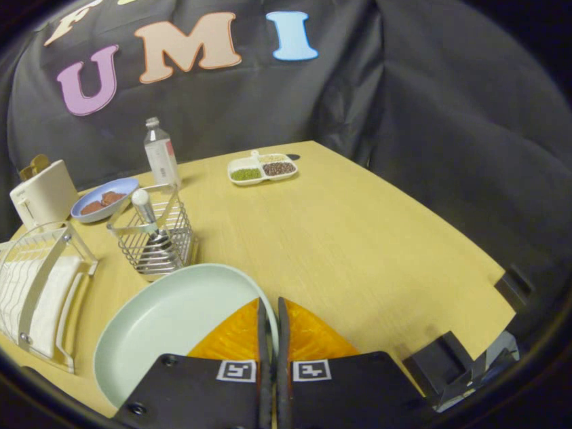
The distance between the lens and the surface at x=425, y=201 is 83.0 centimetres.
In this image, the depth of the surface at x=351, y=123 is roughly 82.7 centimetres.
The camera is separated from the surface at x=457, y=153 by 63.8 centimetres.
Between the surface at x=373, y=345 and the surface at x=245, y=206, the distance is 34.0 centimetres.
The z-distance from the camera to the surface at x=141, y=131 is 64.8 centimetres.
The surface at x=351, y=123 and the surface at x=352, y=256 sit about 75.2 centimetres from each other.
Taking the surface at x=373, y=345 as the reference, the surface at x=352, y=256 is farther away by 11.0 centimetres.
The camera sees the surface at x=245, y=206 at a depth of 41.6 centimetres.
